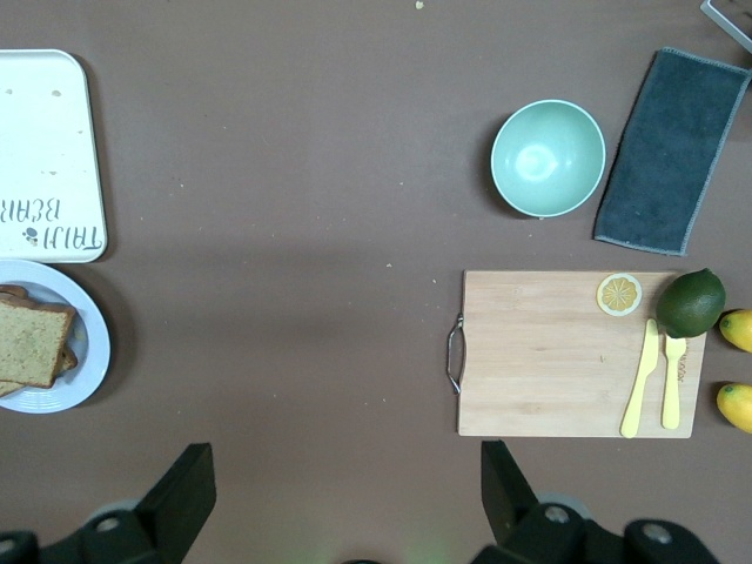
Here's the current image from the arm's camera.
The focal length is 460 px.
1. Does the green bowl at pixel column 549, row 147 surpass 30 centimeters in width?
No
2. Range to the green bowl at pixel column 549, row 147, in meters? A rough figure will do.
Approx. 0.56 meters
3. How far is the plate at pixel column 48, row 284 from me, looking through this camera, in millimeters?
Approx. 594 millimeters
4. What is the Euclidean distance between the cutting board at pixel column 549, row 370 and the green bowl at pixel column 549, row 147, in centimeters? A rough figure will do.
Approx. 29 centimeters
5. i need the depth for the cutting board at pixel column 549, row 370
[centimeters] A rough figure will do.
Approx. 62 centimeters
